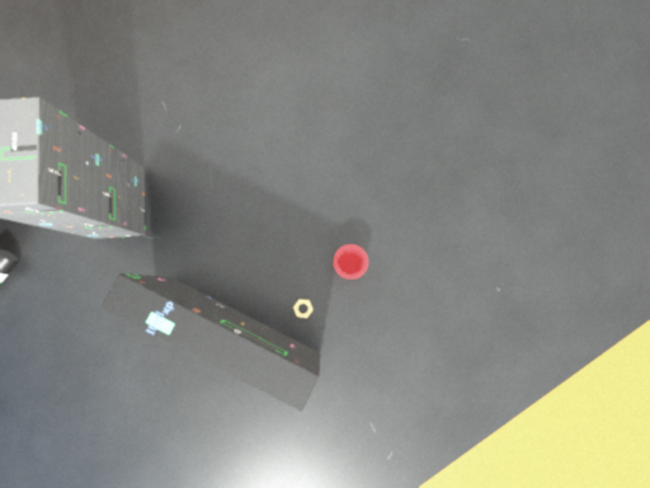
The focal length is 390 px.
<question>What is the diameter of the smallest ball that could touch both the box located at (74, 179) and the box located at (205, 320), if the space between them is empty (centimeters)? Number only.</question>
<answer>4.9</answer>
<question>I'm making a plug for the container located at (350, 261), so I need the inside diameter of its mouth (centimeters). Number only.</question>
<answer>2.4</answer>
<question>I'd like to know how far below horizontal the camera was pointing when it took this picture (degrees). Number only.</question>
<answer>83</answer>
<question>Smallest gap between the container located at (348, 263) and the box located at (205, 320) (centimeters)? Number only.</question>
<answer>7.5</answer>
